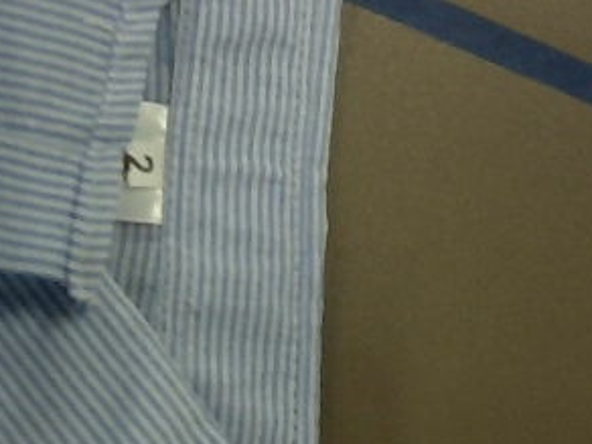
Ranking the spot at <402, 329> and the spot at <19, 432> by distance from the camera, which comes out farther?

spot at <402, 329>

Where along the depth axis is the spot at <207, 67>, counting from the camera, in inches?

8.0

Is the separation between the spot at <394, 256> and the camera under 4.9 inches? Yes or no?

no

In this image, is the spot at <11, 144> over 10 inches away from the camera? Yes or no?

no

